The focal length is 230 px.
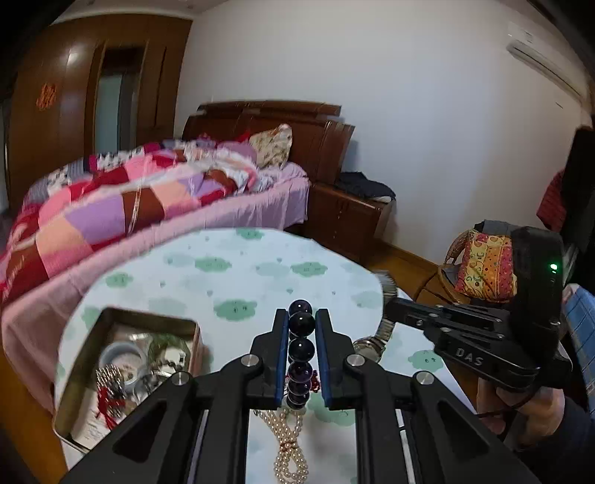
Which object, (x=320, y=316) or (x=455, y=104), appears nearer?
(x=320, y=316)

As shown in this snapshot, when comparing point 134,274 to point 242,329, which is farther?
point 134,274

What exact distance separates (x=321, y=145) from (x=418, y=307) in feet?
5.266

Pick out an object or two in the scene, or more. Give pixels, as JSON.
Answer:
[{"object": "dark bead bracelet", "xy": [300, 352]}]

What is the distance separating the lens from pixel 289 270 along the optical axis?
0.434 metres

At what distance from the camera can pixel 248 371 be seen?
0.073 m

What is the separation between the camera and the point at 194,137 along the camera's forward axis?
2.145m

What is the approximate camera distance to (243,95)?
192.4 centimetres

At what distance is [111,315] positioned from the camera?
0.231 metres

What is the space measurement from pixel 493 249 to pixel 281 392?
1.186 metres

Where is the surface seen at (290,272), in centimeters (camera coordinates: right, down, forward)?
(-1.8, 2.9, 43.0)

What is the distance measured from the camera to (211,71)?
1.975m

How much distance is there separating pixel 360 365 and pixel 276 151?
168.8cm

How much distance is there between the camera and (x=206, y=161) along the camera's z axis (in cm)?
128.2

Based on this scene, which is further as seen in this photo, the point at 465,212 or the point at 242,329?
the point at 465,212

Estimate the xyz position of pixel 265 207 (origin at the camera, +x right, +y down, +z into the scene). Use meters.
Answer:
(-0.190, -0.272, 1.243)

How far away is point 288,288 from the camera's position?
39.5 cm

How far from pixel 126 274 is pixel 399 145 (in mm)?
1772
